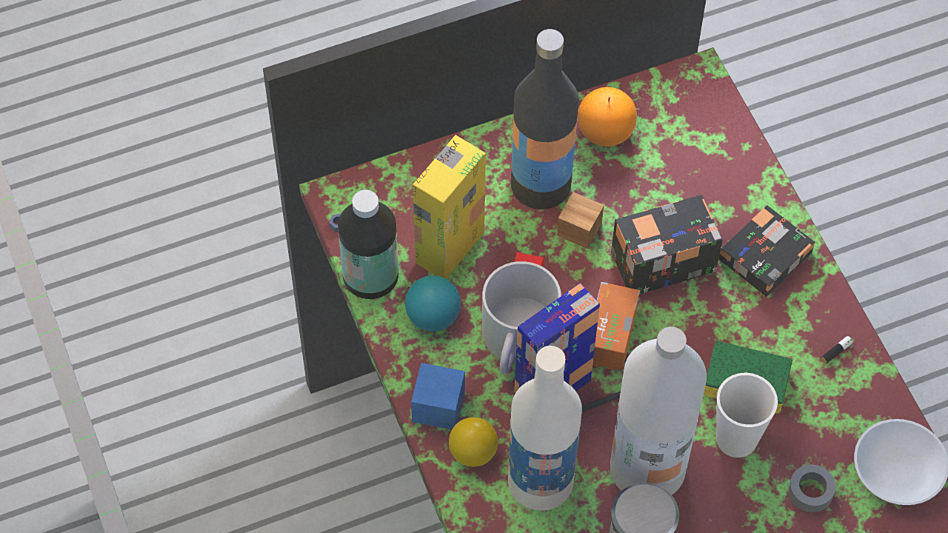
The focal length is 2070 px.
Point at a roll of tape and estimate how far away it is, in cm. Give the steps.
Position in the image: (817, 476)
Opposite edges: (804, 510), (819, 465)
Size in the image = √((819 - 804)² + (510 - 465)²) = 47 px
Actual size ≈ 5.6 cm
Depth = focal length × actual size / size in the image = 2070 × 5.6 / 47 = 246.6 cm
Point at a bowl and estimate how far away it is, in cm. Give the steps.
Position in the image: (901, 462)
Opposite edges: (901, 419), (901, 504)
Size in the image = 504 - 419 = 85 px
Actual size ≈ 10.2 cm
Depth = focal length × actual size / size in the image = 2070 × 10.2 / 85 = 248.4 cm
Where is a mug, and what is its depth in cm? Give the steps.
Position in the image: (513, 305)
Opposite edges: (485, 343), (538, 265)
Size in the image = √((538 - 485)² + (343 - 265)²) = 94 px
Actual size ≈ 11.3 cm
Depth = focal length × actual size / size in the image = 2070 × 11.3 / 94 = 248.8 cm
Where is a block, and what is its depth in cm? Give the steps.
Position in the image: (438, 396)
Opposite edges: (432, 425), (443, 367)
Size in the image = √((443 - 432)² + (425 - 367)²) = 59 px
Actual size ≈ 6.9 cm
Depth = focal length × actual size / size in the image = 2070 × 6.9 / 59 = 242.1 cm
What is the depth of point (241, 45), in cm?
352.9
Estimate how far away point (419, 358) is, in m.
2.469
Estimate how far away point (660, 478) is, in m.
2.323
